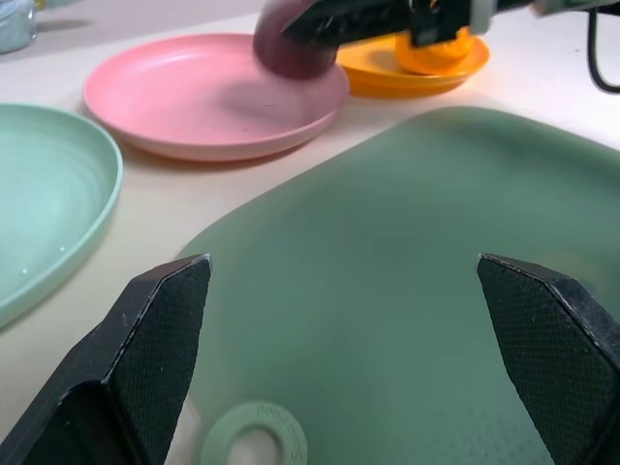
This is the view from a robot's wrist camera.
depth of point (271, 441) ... 13.0 centimeters
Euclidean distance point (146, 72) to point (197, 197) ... 18.0 centimeters
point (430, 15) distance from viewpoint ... 22.8 centimeters
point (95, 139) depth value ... 24.1 centimeters
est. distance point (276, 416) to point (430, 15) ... 23.3 centimeters
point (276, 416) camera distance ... 13.6 centimeters
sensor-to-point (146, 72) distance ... 33.4 centimeters
